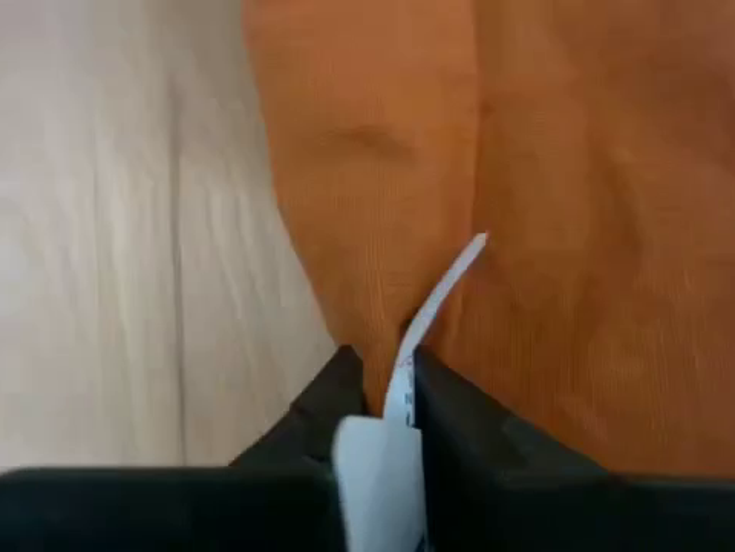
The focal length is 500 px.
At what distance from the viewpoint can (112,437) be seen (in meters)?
0.112

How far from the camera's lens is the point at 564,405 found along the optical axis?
11.1 centimetres

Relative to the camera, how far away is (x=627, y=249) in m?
0.114

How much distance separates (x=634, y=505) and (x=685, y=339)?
0.087 meters

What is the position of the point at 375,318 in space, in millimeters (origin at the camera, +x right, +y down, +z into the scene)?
(2, 9, 106)

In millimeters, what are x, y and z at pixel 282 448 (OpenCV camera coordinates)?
(-11, 22, 62)

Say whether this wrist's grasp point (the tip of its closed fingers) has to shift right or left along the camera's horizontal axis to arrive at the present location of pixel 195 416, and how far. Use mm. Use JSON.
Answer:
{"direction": "left", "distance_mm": 44}

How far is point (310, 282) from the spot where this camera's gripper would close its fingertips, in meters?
0.025

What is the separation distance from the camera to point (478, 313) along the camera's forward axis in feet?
0.375

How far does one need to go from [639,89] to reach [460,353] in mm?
73

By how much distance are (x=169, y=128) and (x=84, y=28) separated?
35mm

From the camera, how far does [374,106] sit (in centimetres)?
11.1

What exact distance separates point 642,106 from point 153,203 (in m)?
0.115

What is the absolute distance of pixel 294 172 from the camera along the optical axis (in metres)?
0.112

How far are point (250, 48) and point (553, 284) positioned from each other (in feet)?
0.289

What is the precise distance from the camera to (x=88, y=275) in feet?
0.379

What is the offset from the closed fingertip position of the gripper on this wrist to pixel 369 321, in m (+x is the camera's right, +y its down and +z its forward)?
(-0.004, -0.009, -0.004)

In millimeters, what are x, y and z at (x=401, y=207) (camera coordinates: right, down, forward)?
(7, -15, 111)

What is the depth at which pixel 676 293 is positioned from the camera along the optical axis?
112 mm

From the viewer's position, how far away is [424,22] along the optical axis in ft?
0.379

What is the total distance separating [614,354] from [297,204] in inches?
3.03
